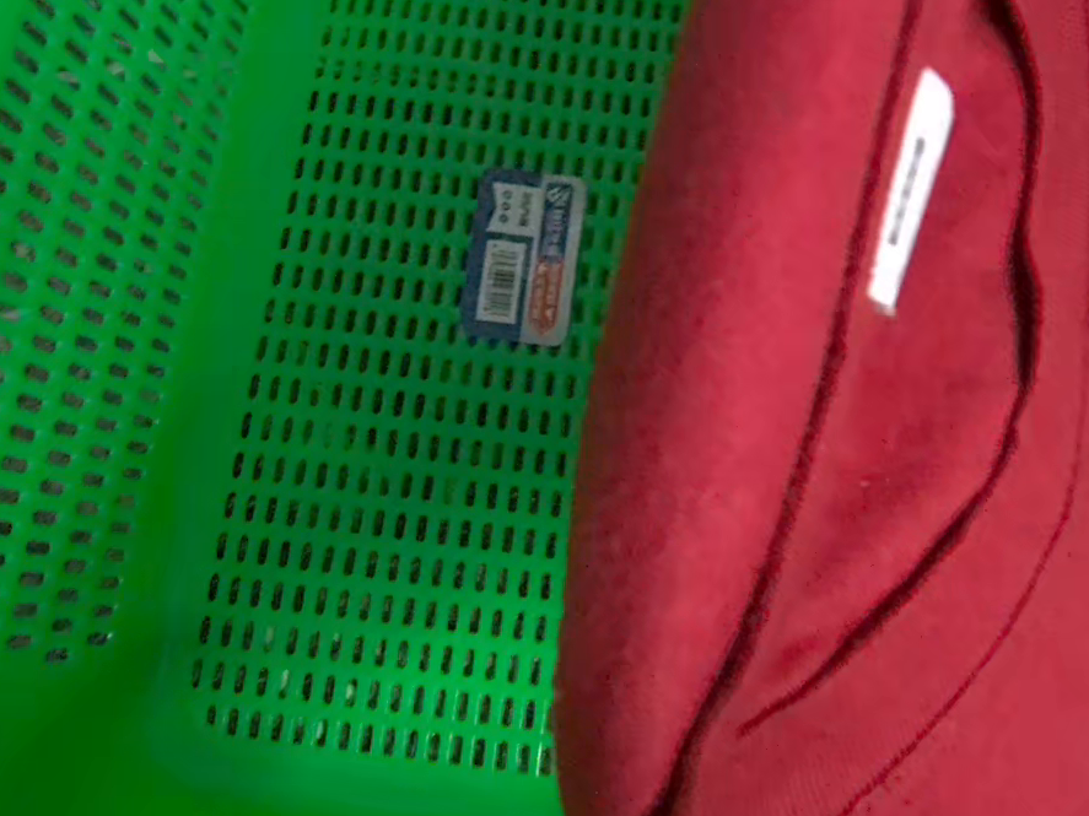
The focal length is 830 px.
gripper opening for the sticker at (529, 206) (centimeters): 3.5
deeper object, the sticker at (529, 206) vs the green basket at (112, 794): sticker
the green basket at (112, 794) distance from the sticker at (529, 206) (centimeters): 19.2
the sticker at (529, 206) tip-to-tip length (centimeters): 5.2
